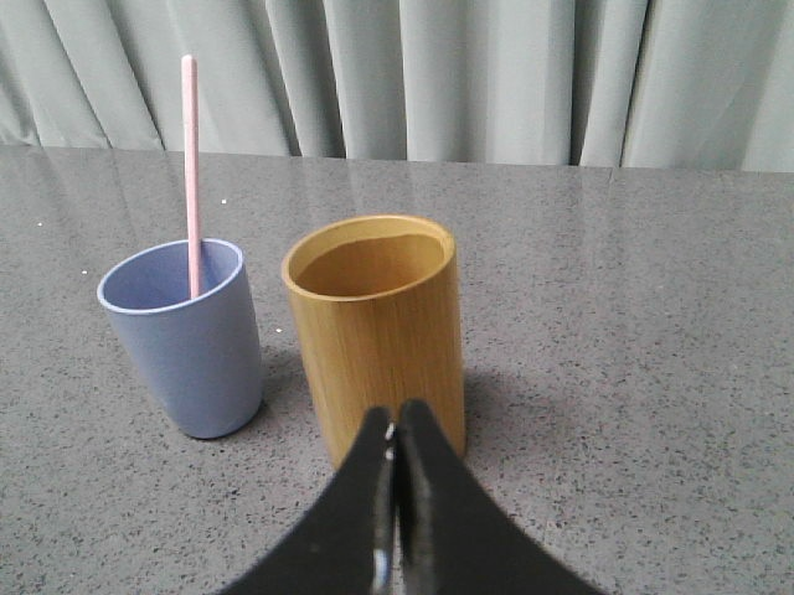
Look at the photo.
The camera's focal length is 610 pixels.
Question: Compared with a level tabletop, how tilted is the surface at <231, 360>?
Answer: 84°

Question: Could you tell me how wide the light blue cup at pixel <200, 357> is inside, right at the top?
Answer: 74mm

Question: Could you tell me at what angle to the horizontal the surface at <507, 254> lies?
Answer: 0°

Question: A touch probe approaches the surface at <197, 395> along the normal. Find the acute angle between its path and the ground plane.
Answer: 8°

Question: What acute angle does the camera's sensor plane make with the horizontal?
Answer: 57°

